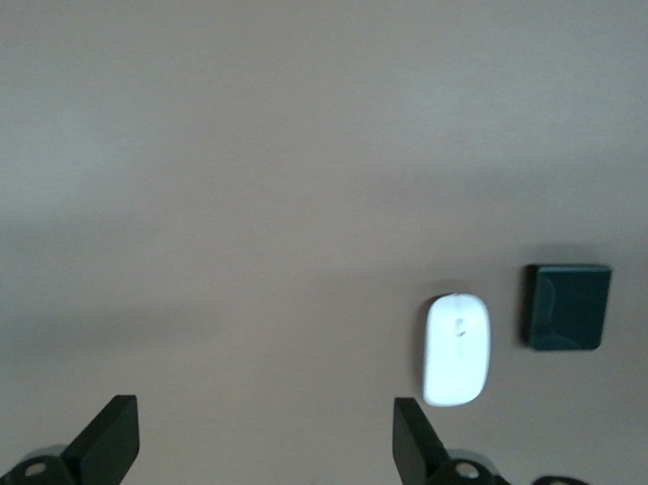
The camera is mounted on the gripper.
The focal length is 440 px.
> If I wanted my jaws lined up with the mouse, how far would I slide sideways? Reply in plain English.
Maybe 16.3 centimeters right.
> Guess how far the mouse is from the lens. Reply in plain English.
Approximately 40.3 centimeters.
